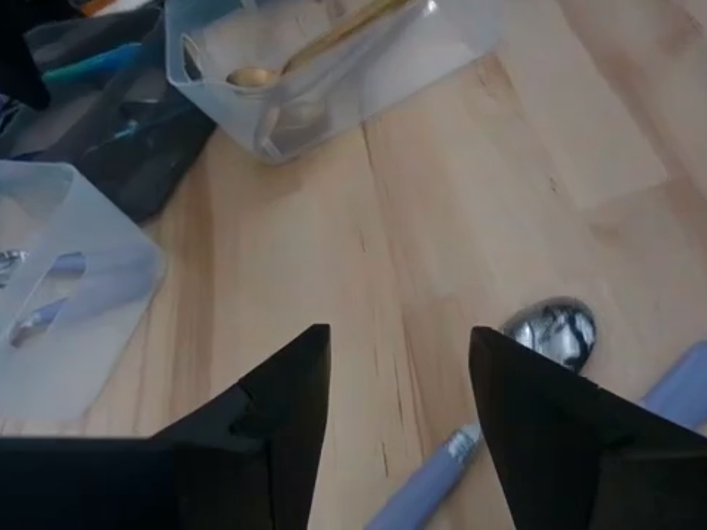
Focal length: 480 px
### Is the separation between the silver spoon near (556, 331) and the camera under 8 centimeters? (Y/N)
N.

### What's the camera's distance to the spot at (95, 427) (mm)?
271 millimeters.

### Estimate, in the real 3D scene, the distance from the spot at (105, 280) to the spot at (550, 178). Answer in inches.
9.8 inches.

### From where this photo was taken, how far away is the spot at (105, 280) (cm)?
28.0 centimeters.

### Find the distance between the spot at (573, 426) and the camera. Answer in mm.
64 millimeters.

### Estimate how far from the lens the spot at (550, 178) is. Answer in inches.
8.8 inches.

